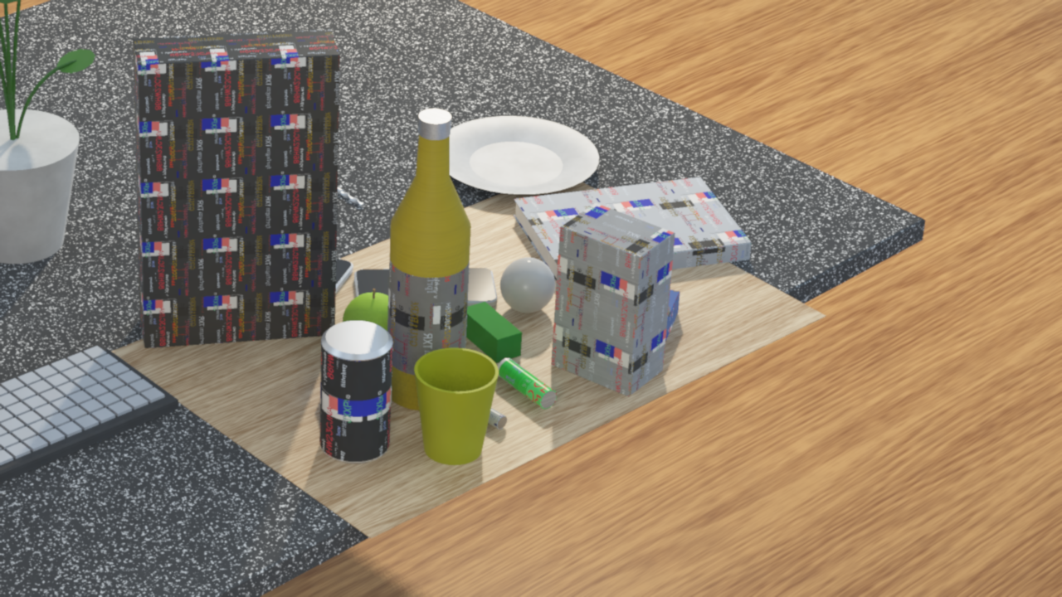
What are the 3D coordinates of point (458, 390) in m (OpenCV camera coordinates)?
(-0.069, 0.088, 2.637)

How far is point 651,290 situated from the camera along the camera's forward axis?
2.690 meters

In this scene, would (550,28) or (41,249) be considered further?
(550,28)

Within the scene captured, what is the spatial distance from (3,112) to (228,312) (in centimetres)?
36.3

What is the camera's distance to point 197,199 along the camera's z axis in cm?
268.3

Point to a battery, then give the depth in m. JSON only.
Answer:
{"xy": [527, 383], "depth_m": 2.706}

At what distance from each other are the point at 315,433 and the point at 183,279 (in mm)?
215

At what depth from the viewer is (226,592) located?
7.980 feet

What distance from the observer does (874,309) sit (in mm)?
4069

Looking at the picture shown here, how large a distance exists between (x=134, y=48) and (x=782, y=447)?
4.590ft

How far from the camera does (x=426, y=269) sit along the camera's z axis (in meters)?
2.605

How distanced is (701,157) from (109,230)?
68.0 cm

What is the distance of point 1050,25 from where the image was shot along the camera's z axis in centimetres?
494.3

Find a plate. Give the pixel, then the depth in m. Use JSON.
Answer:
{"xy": [520, 155], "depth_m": 3.137}

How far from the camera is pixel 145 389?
2666 millimetres

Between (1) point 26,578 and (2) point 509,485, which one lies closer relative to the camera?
(1) point 26,578

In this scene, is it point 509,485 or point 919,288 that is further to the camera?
point 919,288

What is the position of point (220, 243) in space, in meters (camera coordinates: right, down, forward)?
(-0.303, -0.054, 2.713)

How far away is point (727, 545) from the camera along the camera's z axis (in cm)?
354.8
